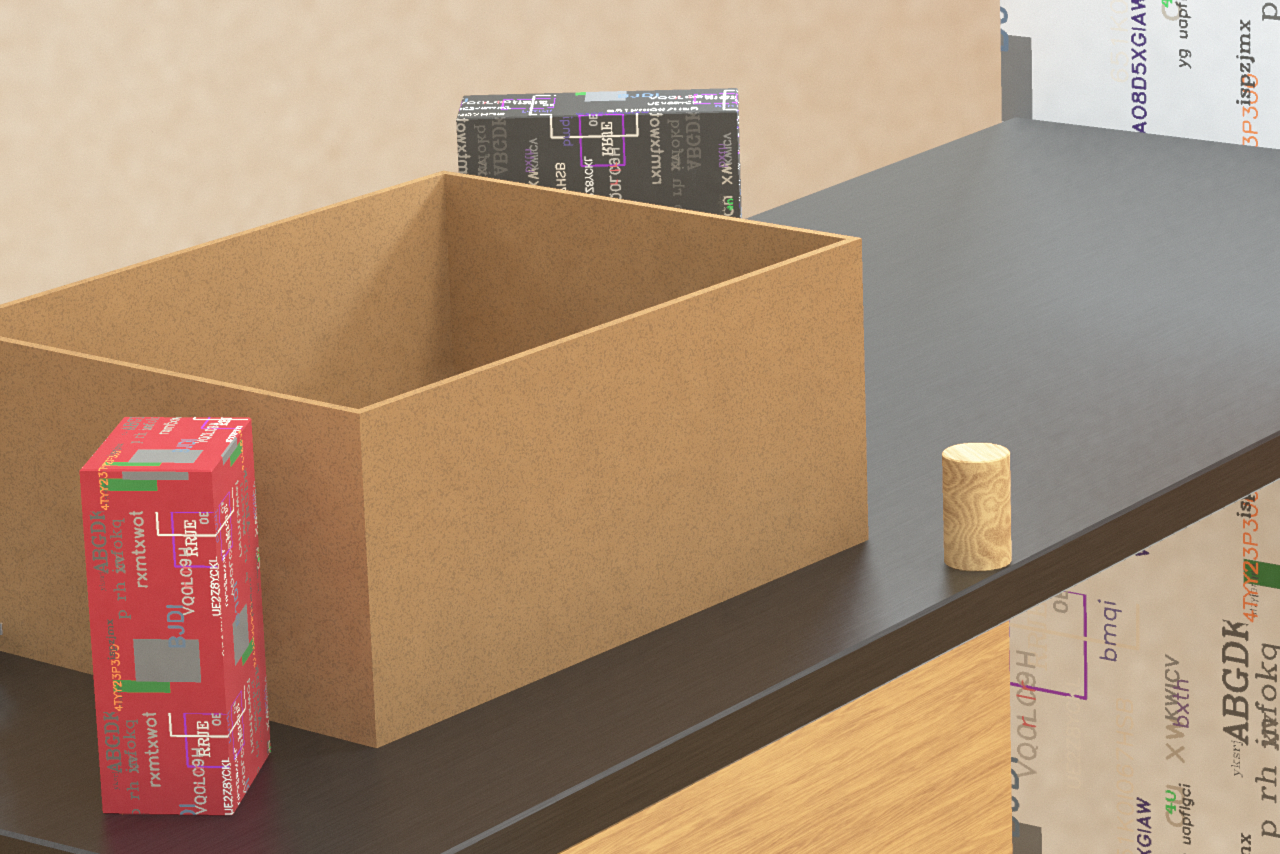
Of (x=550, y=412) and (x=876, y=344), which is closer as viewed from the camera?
(x=550, y=412)

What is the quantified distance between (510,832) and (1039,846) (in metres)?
1.576

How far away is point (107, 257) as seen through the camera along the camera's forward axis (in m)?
6.376

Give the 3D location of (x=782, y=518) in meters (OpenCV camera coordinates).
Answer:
(0.076, 0.049, 2.682)

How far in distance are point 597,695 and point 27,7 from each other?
151.57 inches

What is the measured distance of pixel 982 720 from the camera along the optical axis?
16.554ft

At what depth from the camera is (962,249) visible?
335.1 centimetres

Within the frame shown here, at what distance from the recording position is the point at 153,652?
92.49 inches

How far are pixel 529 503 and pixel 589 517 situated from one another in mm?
50

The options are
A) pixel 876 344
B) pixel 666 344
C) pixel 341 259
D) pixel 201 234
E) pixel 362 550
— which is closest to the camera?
pixel 362 550

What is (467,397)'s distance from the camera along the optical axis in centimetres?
246.5

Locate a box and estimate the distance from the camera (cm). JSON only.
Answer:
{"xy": [176, 615], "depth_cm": 234.2}

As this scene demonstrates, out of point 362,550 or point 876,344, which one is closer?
point 362,550

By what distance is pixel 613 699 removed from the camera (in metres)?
2.509

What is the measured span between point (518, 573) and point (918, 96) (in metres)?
4.585

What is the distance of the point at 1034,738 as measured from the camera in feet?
12.648

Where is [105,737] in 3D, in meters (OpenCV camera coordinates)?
(-0.252, 0.146, 2.365)

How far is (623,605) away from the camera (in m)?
2.586
